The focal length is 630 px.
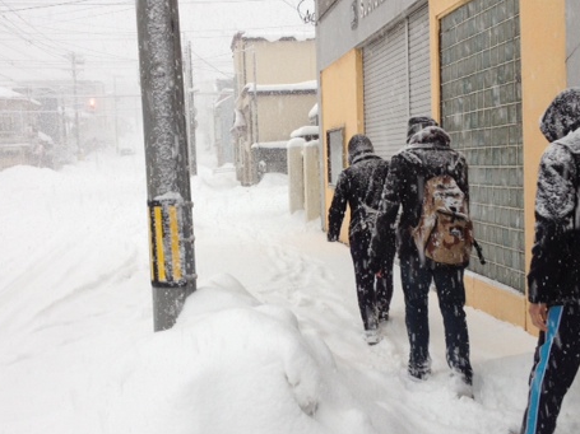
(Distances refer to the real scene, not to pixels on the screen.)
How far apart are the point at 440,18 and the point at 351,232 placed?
310cm

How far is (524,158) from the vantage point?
5.37 m

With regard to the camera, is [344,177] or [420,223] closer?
[420,223]

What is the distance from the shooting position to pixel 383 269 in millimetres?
4940

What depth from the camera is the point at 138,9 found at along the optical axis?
340 cm

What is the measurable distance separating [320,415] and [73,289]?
5567 mm

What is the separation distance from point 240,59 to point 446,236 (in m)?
33.4

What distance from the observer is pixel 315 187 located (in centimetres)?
1463

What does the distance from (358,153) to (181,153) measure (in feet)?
7.87

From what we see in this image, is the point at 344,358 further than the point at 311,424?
Yes

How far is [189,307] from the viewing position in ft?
11.4

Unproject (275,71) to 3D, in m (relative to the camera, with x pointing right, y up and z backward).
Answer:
(-0.75, 7.68, -33.30)

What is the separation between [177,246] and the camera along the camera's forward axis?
11.4 feet

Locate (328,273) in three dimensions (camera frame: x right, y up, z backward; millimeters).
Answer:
(514, -756, -8474)

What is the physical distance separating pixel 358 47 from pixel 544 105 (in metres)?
6.05

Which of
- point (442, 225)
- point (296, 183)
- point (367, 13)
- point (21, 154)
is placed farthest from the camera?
point (21, 154)

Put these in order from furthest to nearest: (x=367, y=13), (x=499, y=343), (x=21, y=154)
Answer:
1. (x=21, y=154)
2. (x=367, y=13)
3. (x=499, y=343)

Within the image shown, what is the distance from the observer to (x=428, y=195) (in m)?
3.98

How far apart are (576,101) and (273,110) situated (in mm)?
30115

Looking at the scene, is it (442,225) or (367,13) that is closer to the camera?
(442,225)

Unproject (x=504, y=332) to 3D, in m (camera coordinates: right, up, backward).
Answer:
(1.86, -1.01, -5.48)

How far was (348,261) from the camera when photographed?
31.1ft

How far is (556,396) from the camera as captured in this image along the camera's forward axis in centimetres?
297
